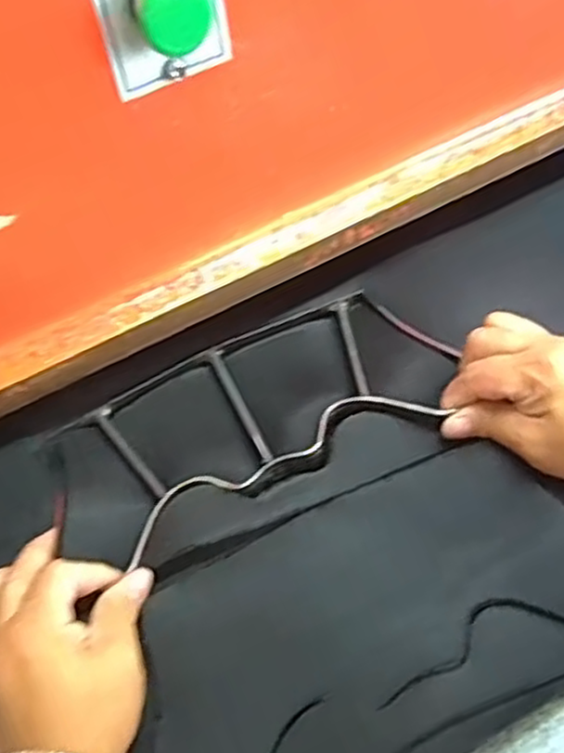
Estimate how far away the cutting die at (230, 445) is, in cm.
46.1
